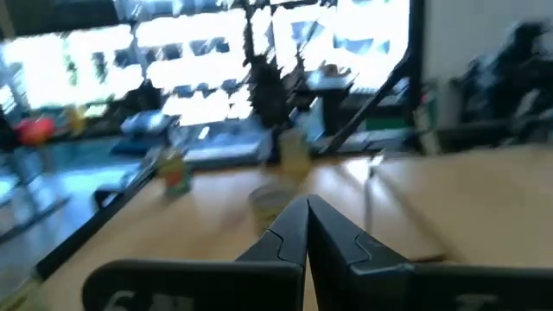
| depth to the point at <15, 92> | 7 feet |
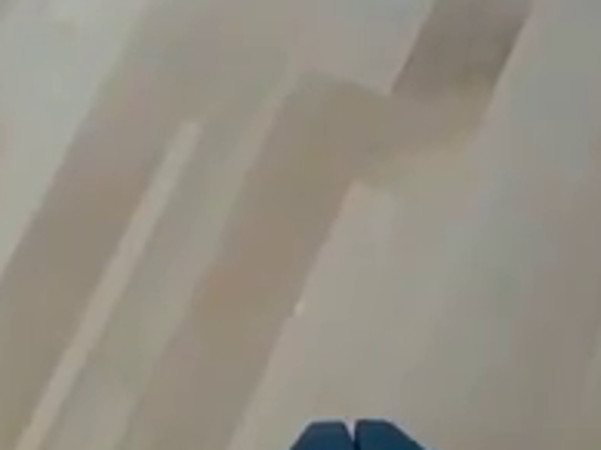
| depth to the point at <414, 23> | 2 feet |
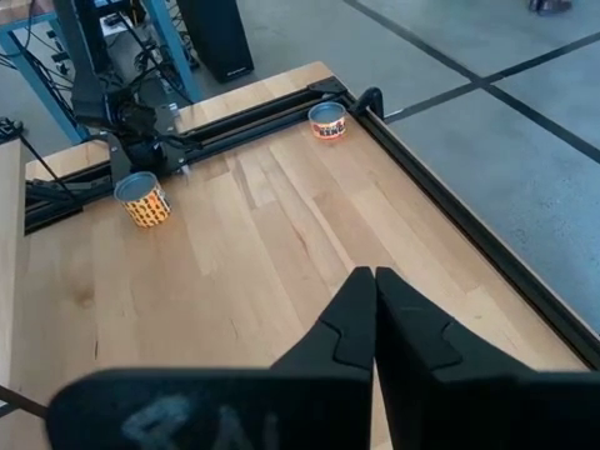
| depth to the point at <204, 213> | 2 feet |
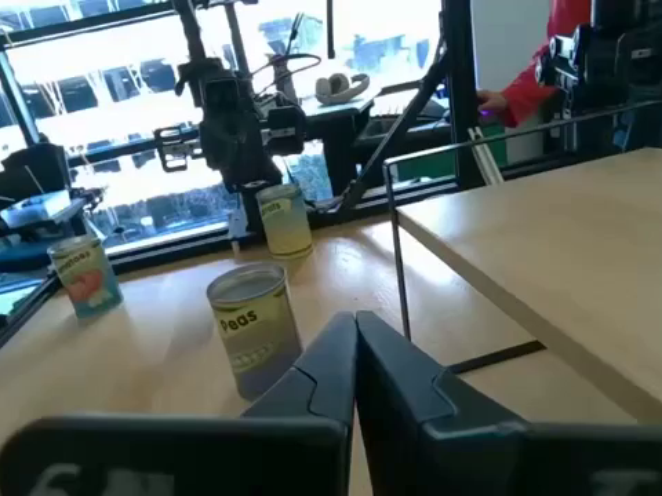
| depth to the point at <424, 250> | 2 feet |
